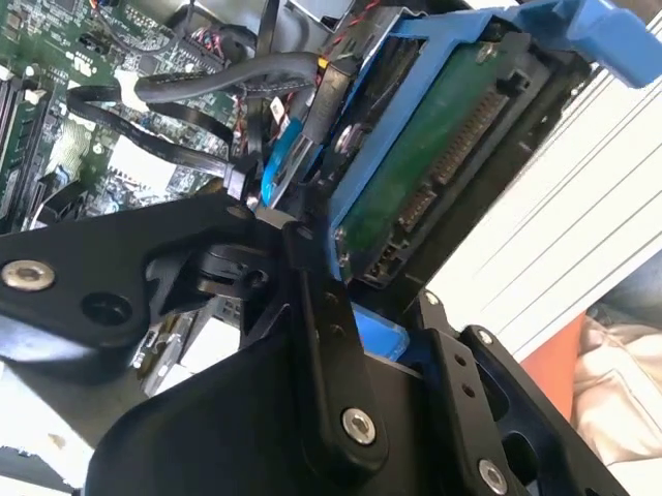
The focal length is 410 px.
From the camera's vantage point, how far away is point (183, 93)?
0.12 meters

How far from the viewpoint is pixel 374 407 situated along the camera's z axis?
0.228ft

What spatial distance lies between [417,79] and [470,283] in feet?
1.06

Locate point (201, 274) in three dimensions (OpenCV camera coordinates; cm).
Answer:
(-3.2, 0.7, 10.1)

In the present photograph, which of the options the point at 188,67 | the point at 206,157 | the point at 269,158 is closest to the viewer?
the point at 206,157

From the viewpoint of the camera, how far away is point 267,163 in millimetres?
231

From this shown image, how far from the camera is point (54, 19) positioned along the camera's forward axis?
26.8 cm

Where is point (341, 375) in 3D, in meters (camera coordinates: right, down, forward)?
(0.002, 0.023, 0.072)

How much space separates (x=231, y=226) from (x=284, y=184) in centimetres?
10.0

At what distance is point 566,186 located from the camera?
1.174 ft

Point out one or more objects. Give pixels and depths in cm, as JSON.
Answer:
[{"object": "bright blue plug", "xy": [271, 174], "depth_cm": 22.8}]

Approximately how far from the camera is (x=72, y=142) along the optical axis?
30.9 centimetres

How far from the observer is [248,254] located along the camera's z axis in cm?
10.3

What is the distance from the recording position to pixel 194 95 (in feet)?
0.41

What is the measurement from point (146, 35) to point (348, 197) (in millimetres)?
232

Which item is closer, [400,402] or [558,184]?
[400,402]

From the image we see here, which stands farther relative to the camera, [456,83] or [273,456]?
[456,83]
